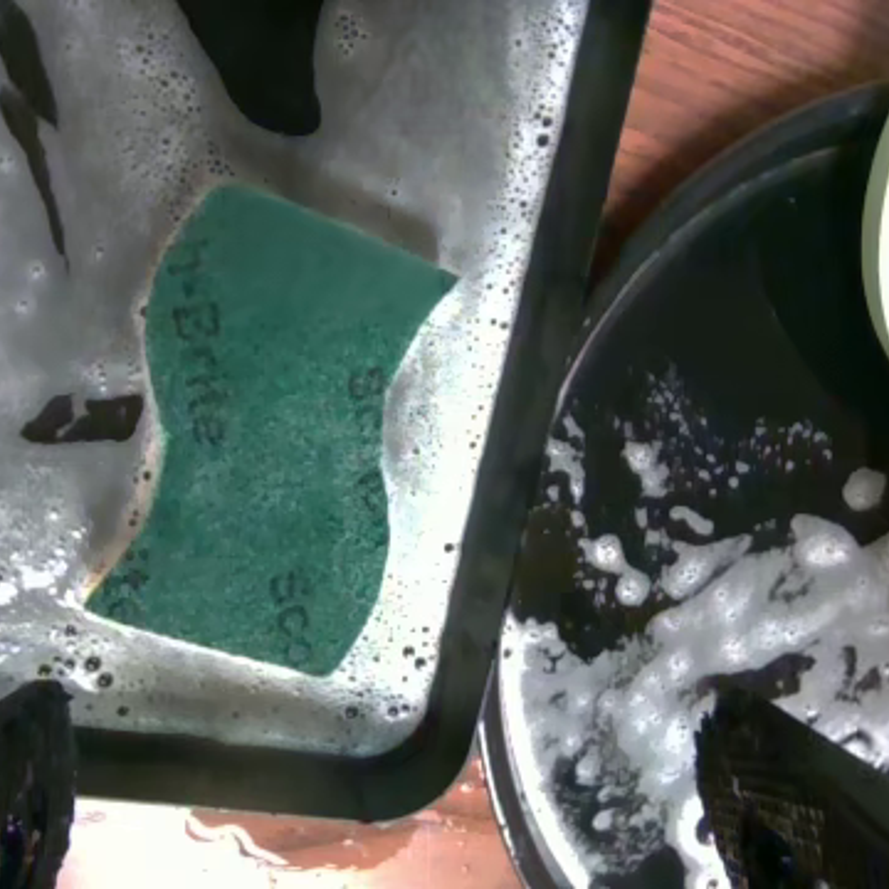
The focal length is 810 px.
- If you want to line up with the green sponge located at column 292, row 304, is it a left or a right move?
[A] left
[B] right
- A
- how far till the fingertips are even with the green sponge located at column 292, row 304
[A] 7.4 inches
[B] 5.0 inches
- B
